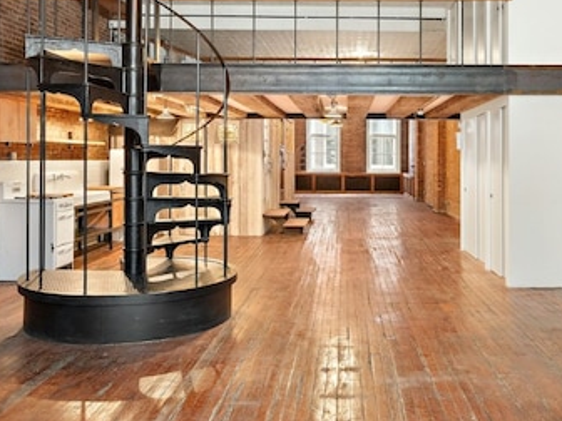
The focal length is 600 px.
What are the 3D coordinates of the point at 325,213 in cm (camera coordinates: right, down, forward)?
(114, 5, 1514)

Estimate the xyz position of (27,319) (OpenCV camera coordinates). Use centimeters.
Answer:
(-196, 84, 520)

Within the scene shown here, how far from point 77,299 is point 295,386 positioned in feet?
6.41

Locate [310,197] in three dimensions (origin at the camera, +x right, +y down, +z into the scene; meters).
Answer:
(1.03, -0.44, 20.36)

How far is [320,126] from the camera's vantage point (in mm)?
22246

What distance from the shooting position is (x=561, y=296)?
5857 millimetres

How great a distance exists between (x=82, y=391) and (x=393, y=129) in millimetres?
19042

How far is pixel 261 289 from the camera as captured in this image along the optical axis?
21.6 ft

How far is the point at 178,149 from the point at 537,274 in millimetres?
3981

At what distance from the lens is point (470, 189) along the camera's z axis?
27.2 feet

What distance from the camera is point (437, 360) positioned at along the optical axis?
4202mm

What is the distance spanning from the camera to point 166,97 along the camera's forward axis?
8615mm

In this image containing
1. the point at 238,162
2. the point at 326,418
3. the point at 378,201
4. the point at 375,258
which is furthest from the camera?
the point at 378,201

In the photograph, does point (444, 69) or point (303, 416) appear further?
point (444, 69)

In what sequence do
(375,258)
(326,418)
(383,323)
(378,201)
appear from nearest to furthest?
(326,418)
(383,323)
(375,258)
(378,201)

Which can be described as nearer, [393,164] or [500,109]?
[500,109]

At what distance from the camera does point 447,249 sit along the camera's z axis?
9001 millimetres

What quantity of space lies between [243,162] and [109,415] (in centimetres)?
755

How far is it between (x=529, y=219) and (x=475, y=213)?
71.8 inches

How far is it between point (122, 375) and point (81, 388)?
0.92ft

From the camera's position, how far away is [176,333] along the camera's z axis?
4.99m

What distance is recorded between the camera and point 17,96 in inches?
288

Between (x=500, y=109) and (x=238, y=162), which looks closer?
(x=500, y=109)
